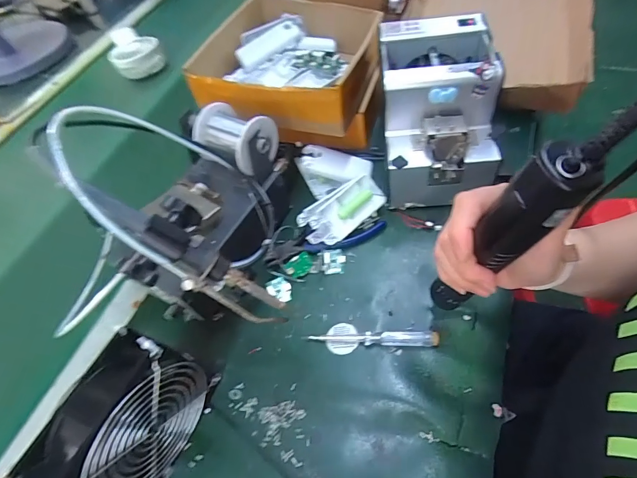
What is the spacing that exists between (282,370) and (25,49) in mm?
878

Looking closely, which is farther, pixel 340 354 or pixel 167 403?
pixel 340 354

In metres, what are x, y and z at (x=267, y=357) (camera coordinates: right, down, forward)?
(-0.053, 0.124, 0.400)

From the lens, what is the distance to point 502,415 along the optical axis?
1.084 feet

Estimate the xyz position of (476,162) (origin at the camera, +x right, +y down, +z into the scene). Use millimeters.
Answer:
(176, -84, 397)

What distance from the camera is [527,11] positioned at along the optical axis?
0.883m

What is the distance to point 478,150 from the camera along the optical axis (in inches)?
15.84

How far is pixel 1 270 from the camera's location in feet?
1.932

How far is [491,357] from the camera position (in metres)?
0.359

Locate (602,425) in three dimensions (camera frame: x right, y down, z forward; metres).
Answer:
(0.184, 0.121, 0.224)

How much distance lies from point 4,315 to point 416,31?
68.2cm

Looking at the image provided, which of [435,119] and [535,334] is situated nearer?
[435,119]

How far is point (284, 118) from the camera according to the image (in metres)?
0.462

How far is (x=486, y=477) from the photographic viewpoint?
309 millimetres

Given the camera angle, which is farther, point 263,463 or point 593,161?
point 263,463

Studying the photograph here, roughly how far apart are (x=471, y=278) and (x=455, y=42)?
12.33 inches

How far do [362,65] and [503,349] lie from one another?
16.88 inches

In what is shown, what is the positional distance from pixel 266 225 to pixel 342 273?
0.104 meters

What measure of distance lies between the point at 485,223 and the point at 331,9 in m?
0.440

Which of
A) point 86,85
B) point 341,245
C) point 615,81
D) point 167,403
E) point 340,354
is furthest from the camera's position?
point 615,81

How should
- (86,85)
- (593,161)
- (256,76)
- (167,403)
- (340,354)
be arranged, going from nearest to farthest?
(593,161) → (167,403) → (340,354) → (256,76) → (86,85)

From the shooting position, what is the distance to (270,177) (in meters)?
0.442

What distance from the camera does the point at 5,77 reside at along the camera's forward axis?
0.774 metres
